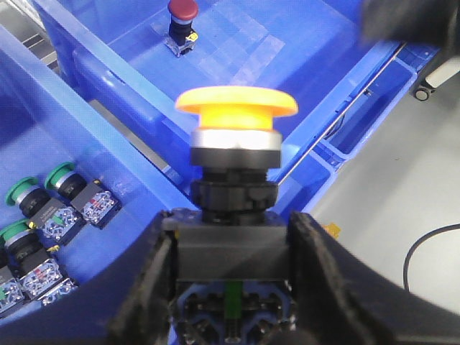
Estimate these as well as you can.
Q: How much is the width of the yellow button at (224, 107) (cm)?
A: 1.3
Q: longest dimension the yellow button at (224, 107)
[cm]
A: 3.8
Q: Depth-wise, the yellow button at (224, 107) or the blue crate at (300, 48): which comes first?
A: yellow button
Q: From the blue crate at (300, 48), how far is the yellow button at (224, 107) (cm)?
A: 49.4
